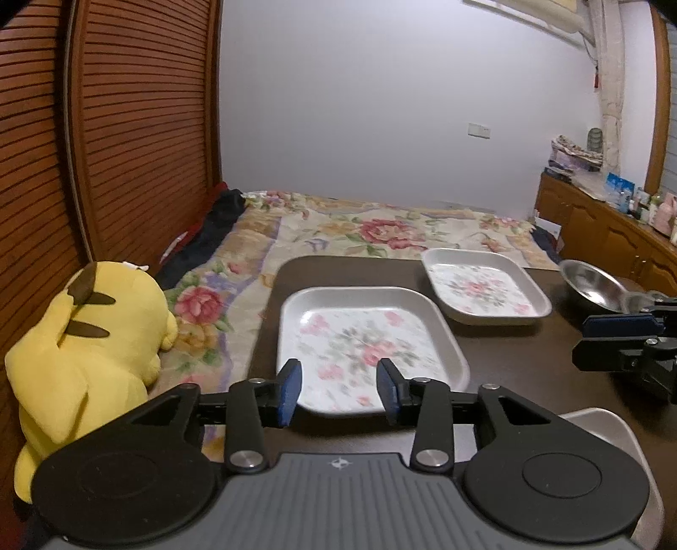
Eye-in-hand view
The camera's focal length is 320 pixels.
Prompt: How much greater is the camera distance to pixel (579, 234) than to pixel (281, 469)?
A) 58.0 inches
B) 18.6 inches
C) 102.4 inches
D) 32.9 inches
Response: A

Prompt: What is the distance between pixel (580, 219) and pixel (460, 265), measured point to point?
A) 70.2 inches
B) 113.6 inches
C) 43.4 inches
Response: A

Prompt: Measure how much further back pixel (562, 398) is relative to pixel (359, 542).
A) 7.2 inches
B) 4.4 inches
Response: A

Prompt: How far is pixel (460, 265) from where the picture was taken?
A) 15.9 inches
B) 9.2 inches
C) 27.6 inches
D) 5.3 inches
Response: A

Prompt: Pixel (369, 307) is how far from the camera?
A) 5.9 inches
B) 12.5 inches
Response: B

Prompt: Taking 40 inches as the threshold, is pixel (580, 219) beyond it from the camera?
A) No
B) Yes
Response: B

Prompt: how far is pixel (281, 469) from pixel (579, 234) in real life
A) 142.9 inches
B) 242.2 inches
C) 410.5 inches
D) 84.3 inches
Response: D

